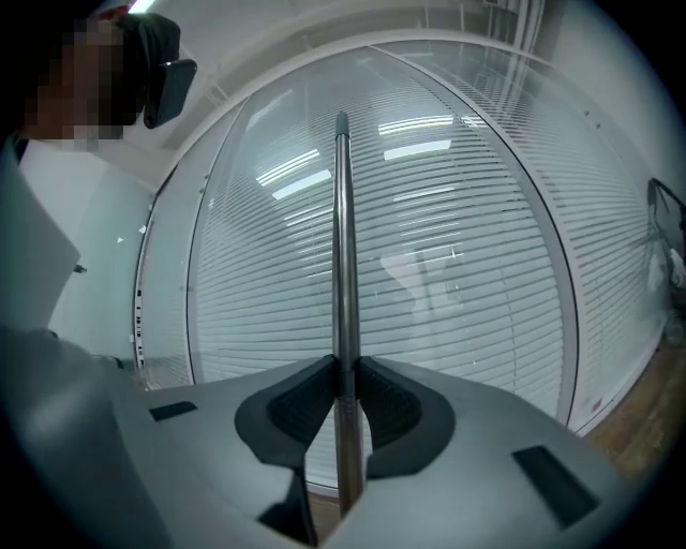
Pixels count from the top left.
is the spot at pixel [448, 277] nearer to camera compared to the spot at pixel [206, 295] yes
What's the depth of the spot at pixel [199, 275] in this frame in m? 0.480 metres
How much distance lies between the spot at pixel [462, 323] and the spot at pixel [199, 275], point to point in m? 0.784 metres
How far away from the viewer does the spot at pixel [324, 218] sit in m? 0.355 metres
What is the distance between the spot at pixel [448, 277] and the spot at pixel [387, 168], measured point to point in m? 0.269 metres
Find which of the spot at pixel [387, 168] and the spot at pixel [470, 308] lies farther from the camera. the spot at pixel [387, 168]
